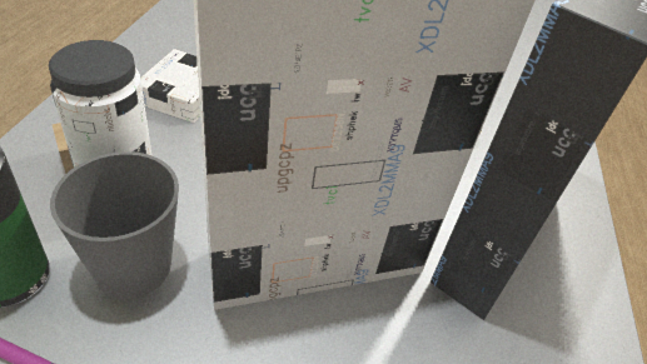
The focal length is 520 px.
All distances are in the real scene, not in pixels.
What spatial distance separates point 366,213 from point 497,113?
35.1cm

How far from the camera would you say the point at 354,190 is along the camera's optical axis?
14.37 inches

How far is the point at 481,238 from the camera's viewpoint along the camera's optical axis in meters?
0.40

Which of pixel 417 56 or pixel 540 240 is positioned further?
pixel 540 240

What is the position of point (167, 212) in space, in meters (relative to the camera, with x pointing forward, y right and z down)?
(0.379, -0.110, 0.020)

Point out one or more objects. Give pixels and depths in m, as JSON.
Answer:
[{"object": "pen", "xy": [31, 362], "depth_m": 0.386}, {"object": "box", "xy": [173, 86], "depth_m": 0.575}, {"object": "jar", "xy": [99, 99], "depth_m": 0.391}]

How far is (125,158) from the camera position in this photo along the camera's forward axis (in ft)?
1.36

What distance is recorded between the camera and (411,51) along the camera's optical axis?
284 millimetres

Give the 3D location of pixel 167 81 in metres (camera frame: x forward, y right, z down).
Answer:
(0.579, -0.172, -0.113)

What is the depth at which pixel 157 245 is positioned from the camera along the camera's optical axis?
1.292 ft

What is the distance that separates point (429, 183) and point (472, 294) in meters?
0.12

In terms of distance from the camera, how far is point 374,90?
0.30m

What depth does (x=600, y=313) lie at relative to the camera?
468mm

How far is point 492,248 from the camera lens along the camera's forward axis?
39.8cm

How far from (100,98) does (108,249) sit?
11.2 cm

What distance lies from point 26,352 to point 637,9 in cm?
45.7
